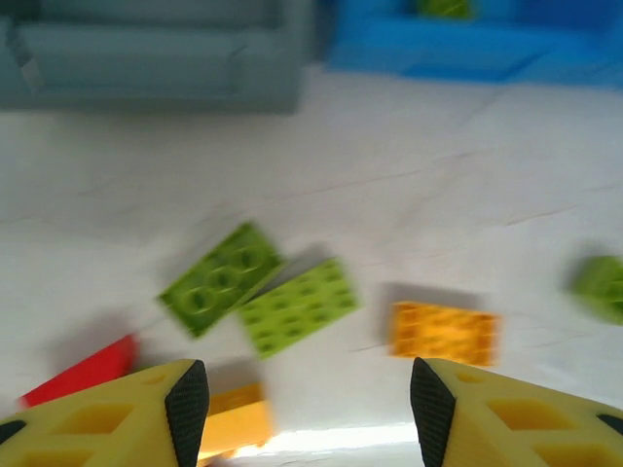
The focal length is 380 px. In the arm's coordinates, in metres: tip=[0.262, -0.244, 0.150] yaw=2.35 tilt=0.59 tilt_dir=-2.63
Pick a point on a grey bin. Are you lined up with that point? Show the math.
Grey bin: at (193, 53)
Going straight down, the gripper lands at: (270, 323)
Offset right in the image ≈ -0.038 m
Offset up in the image ≈ 0.124 m
Image right, in the arm's axes = (cos(yaw), sin(yaw)) = (cos(2.35), sin(2.35)) = (-0.703, 0.711)
Image up, in the arm's axes = (-sin(yaw), cos(yaw)) = (-0.711, -0.703)
Move = offset right * image right + offset up * image up = -0.038 * (-0.703, 0.711) + 0.124 * (-0.711, -0.703) = (-0.061, -0.114) m
Goal = tip + move = (0.262, -0.244) + (-0.061, -0.114) = (0.201, -0.358) m
Distance to move = sqrt((-0.061)^2 + (-0.114)^2) = 0.129 m
Lined up (within 0.02 m)? 0.129 >= 0.02, so no
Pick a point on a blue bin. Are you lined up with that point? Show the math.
Blue bin: at (539, 41)
Going straight down, the gripper lands at: (270, 323)
Offset right in the image ≈ 0.135 m
Offset up in the image ≈ 0.145 m
Image right, in the arm's axes = (cos(yaw), sin(yaw)) = (cos(2.35), sin(2.35)) = (-0.703, 0.711)
Image up, in the arm's axes = (-sin(yaw), cos(yaw)) = (-0.711, -0.703)
Move = offset right * image right + offset up * image up = 0.135 * (-0.703, 0.711) + 0.145 * (-0.711, -0.703) = (-0.198, -0.006) m
Goal = tip + move = (0.262, -0.244) + (-0.198, -0.006) = (0.064, -0.250) m
Distance to move = sqrt((-0.198)^2 + (-0.006)^2) = 0.198 m
Lined up (within 0.02 m)? 0.198 >= 0.02, so no
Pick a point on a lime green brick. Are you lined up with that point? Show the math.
Lime green brick: at (598, 286)
Going straight down, the gripper lands at: (270, 323)
Offset right in the image ≈ 0.202 m
Offset up in the image ≈ 0.017 m
Image right, in the arm's axes = (cos(yaw), sin(yaw)) = (cos(2.35), sin(2.35)) = (-0.703, 0.711)
Image up, in the arm's axes = (-sin(yaw), cos(yaw)) = (-0.711, -0.703)
Move = offset right * image right + offset up * image up = 0.202 * (-0.703, 0.711) + 0.017 * (-0.711, -0.703) = (-0.154, 0.132) m
Goal = tip + move = (0.262, -0.244) + (-0.154, 0.132) = (0.108, -0.112) m
Distance to move = sqrt((-0.154)^2 + 0.132^2) = 0.203 m
Lined up (within 0.02 m)? 0.203 >= 0.02, so no
